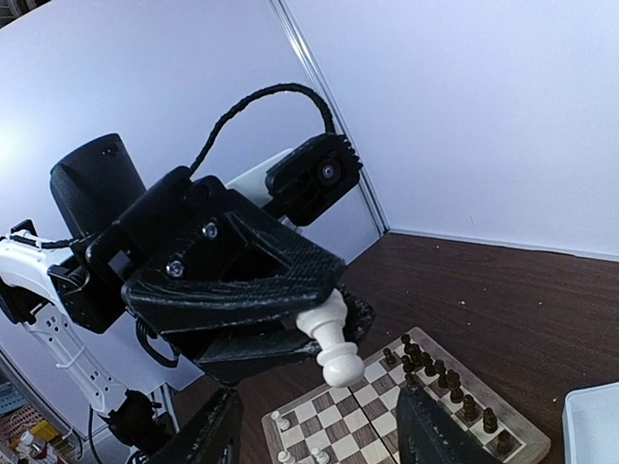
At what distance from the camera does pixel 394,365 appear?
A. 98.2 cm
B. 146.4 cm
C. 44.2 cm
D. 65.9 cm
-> C
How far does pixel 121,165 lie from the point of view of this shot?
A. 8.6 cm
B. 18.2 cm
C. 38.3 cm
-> B
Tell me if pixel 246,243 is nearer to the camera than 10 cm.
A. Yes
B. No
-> B
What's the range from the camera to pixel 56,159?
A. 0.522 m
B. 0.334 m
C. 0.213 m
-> A
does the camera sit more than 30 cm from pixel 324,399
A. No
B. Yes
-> B
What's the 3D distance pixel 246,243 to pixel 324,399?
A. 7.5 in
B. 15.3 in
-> B
